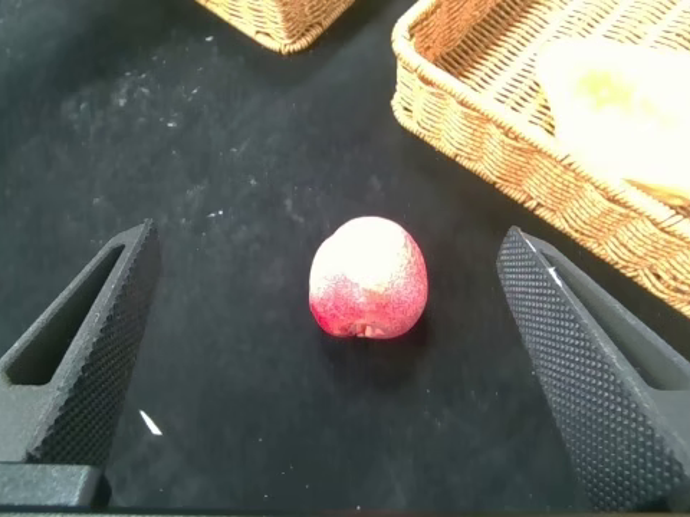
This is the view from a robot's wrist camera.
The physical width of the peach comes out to 65 mm.
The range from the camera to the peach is 245 mm.
